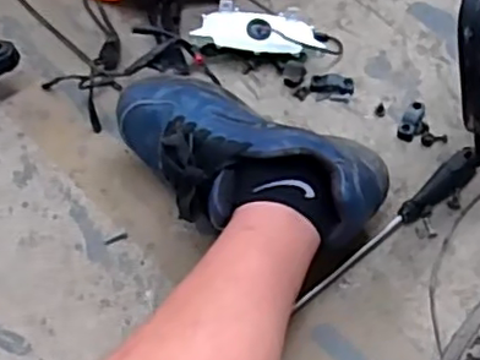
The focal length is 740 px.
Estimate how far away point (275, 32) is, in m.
0.848
